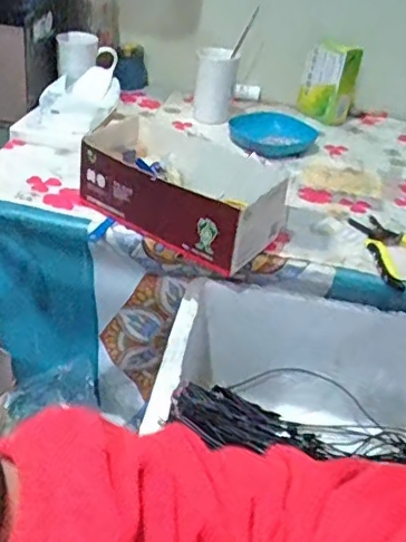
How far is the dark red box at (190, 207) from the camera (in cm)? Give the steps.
Edge pixels: (81, 142), (285, 224)
True size: about 29.2 cm
Size in pixels = sqrt((285 - 81)^2 + (224 - 142)^2) = 220 px
Focal length: about 620 px
Depth = focal length * true size / size in pixels = 620 * 29.2 / 220 = 82.3 cm
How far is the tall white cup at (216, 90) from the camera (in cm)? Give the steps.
Edge pixels: (219, 47), (211, 125)
True size: about 14.4 cm
Size in pixels = sqrt((219 - 211)^2 + (125 - 47)^2) = 78 px
Depth = focal length * true size / size in pixels = 620 * 14.4 / 78 = 114.5 cm
